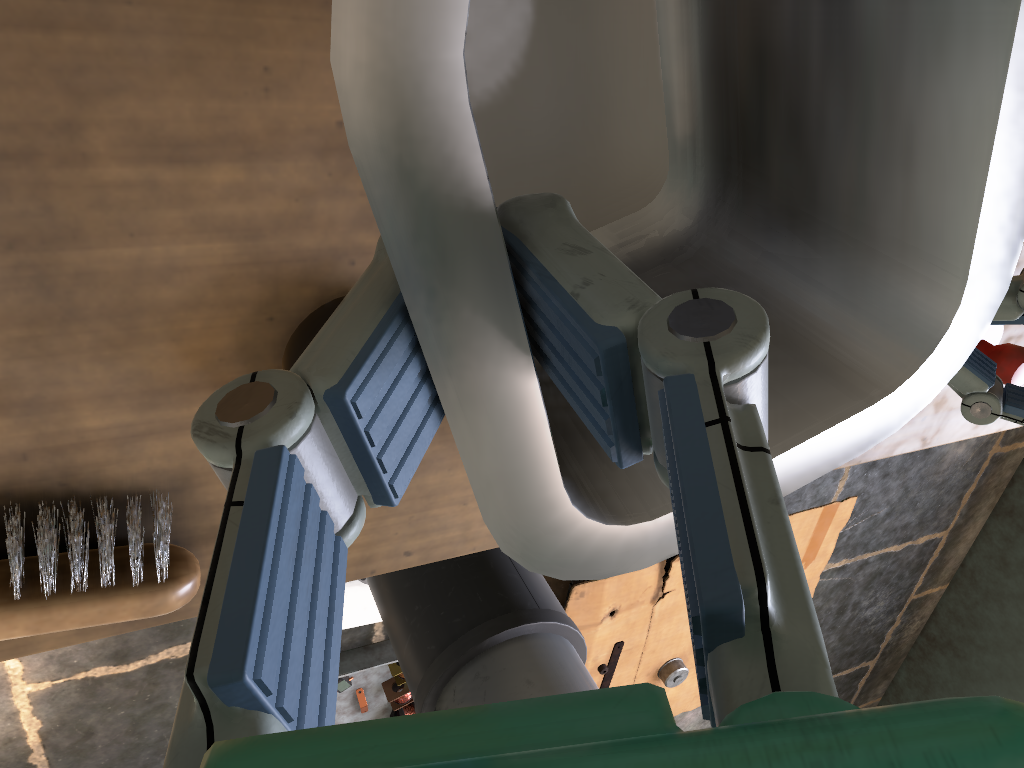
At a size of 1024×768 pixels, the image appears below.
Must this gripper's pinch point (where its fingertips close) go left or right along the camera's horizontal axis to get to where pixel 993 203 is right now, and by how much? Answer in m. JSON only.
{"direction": "right", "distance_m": 0.092}

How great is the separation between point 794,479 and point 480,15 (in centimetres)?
11.7

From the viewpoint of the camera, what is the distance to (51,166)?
0.687 feet

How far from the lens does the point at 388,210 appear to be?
96mm

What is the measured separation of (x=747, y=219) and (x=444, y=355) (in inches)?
4.67

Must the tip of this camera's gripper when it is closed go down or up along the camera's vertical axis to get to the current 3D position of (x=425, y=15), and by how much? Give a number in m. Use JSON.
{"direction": "up", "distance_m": 0.026}

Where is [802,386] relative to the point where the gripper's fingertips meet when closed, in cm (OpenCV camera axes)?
(6.6, 1.4, 4.5)

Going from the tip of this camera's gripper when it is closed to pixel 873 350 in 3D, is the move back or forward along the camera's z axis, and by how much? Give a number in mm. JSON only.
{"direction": "forward", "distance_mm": 45}

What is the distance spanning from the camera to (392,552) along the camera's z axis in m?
0.341

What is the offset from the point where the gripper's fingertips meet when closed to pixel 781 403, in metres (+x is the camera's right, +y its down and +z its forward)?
(0.061, 0.018, 0.042)

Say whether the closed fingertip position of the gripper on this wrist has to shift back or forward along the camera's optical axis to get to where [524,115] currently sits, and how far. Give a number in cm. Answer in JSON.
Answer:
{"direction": "forward", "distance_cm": 5.6}

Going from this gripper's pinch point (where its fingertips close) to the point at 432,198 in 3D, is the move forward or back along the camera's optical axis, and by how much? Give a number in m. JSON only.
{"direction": "back", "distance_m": 0.028}

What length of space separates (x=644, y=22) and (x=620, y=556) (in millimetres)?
120

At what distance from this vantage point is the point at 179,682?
1422mm

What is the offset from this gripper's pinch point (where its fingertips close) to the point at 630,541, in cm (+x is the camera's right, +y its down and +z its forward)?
(2.7, 4.4, 2.7)

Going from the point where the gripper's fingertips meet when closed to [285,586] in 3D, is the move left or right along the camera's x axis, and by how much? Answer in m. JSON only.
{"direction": "left", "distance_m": 0.019}

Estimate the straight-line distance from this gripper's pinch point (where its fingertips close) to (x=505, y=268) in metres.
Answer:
0.019

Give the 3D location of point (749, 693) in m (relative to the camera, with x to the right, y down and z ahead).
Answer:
(0.020, 0.025, 0.065)

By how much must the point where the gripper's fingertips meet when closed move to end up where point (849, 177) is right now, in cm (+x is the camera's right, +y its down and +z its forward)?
(7.5, -3.0, 4.3)

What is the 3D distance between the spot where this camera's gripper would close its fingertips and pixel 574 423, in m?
0.054
